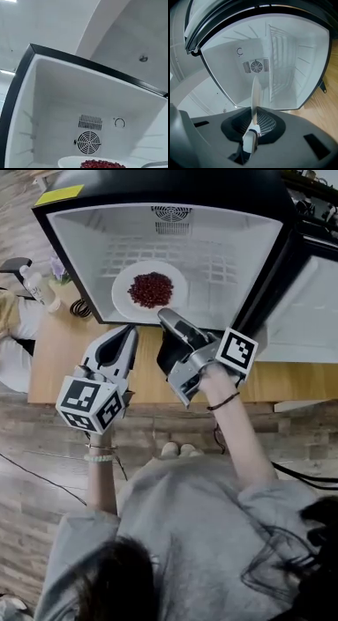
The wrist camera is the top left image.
From the viewpoint of this photo, the spot at pixel (100, 155) is thirty-seven centimetres away.
In this image, the depth of the spot at pixel (144, 77) is roughly three hundred forty-four centimetres.
The spot at pixel (101, 105) sits forty-two centimetres from the camera.
The spot at pixel (100, 155) and the spot at pixel (144, 77) sit about three hundred sixty-one centimetres from each other.
The spot at pixel (66, 82) and the spot at pixel (123, 15) differ in depth, and the closer of them is the spot at pixel (66, 82).
The picture puts the spot at pixel (35, 132) at a depth of thirty-three centimetres.
In the real scene, the spot at pixel (101, 105) and the spot at pixel (86, 142) are separated by fourteen centimetres, point to point.
